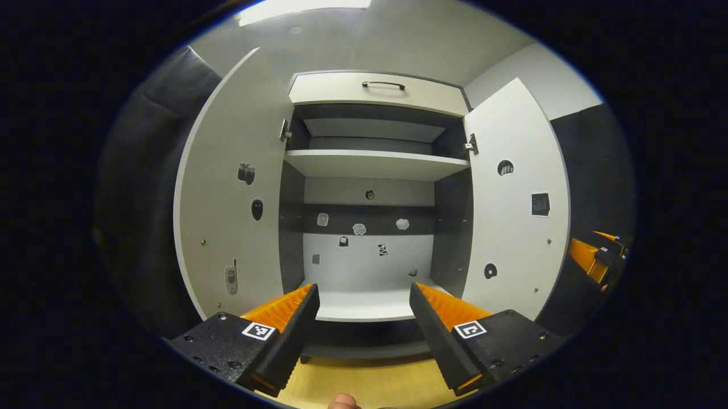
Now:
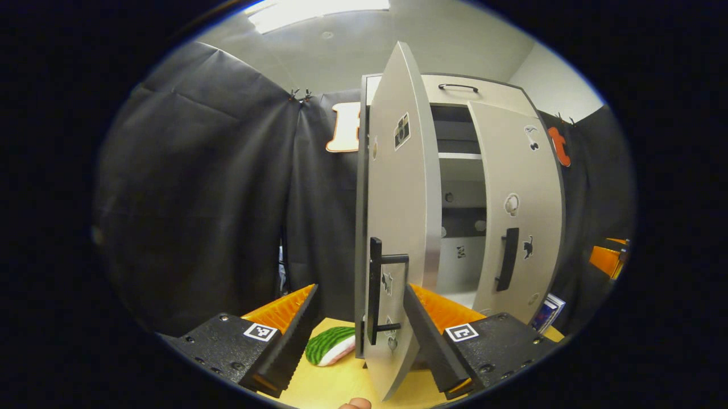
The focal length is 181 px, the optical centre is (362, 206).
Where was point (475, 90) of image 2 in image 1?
[402, 87]
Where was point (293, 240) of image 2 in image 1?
hidden
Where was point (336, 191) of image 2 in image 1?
hidden
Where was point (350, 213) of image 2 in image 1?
hidden
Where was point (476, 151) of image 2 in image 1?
[400, 149]
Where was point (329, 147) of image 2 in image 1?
hidden
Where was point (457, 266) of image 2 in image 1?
[373, 263]
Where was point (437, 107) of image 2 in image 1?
[349, 103]
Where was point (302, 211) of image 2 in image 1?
hidden
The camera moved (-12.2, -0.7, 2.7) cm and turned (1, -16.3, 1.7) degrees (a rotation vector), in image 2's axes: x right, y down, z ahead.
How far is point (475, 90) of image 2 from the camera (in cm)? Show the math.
Match in image 1: (402, 87)
Lens distortion: too large to triangulate
Depth by eye ≈ 33.5 cm
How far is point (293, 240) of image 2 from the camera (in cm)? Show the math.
Match in image 1: hidden, so can't triangulate
Depth by eye ≈ 71.8 cm
